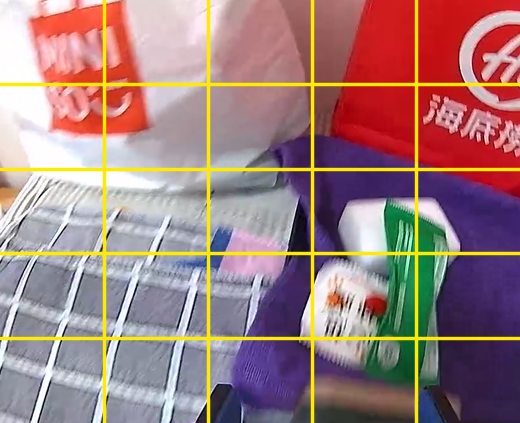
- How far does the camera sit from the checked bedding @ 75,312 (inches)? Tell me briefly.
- Depth: 9.1 inches.
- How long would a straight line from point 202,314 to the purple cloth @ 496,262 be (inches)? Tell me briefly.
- roughly 9.6 inches
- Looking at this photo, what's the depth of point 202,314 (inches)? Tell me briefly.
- Estimated at 9.3 inches.
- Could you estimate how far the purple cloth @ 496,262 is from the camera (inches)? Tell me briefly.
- 11.0 inches from the camera.
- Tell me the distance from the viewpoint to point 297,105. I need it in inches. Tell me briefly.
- I'd say 11.6 inches.
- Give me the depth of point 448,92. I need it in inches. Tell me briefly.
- About 10.2 inches from the camera.
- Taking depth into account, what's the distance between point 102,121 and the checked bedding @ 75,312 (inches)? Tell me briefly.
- Roughly 4.9 inches.
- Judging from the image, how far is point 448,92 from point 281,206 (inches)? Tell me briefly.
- They're about 6.3 inches apart.
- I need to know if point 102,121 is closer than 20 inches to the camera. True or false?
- True
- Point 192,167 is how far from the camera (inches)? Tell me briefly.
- About 10.7 inches.
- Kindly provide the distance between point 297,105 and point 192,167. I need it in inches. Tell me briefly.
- Estimated: 3.7 inches.
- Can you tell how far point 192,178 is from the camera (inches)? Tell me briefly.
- I'd estimate 10.9 inches.
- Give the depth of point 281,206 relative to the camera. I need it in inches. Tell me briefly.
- Around 12.1 inches.
